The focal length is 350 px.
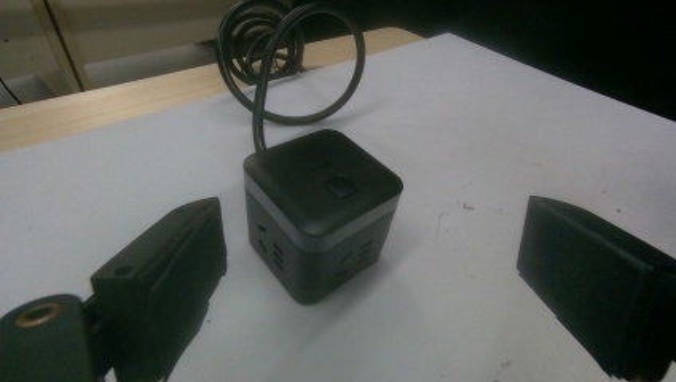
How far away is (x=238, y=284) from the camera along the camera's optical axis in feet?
0.59

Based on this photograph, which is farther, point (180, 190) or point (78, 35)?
point (78, 35)

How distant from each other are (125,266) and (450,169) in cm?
25.1

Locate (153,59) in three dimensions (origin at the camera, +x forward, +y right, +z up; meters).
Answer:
(1.601, -0.859, 0.615)

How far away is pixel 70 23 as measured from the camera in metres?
1.11

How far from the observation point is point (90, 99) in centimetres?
31.9

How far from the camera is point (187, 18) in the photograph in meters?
1.35

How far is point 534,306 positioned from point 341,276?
4.37 inches

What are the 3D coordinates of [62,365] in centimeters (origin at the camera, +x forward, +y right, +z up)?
(4.7, -3.8, -2.4)

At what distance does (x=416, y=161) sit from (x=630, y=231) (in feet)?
0.53

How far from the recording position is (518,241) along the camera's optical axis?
0.23 meters

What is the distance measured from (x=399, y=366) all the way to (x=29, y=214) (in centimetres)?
21.7

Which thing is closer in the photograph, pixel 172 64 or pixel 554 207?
pixel 554 207

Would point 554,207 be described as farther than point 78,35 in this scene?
No

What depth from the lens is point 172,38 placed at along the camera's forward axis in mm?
1359

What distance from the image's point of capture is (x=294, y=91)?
0.33m

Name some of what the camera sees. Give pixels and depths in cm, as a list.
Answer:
- cube (322,210): 14.5 cm

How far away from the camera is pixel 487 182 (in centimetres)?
26.9
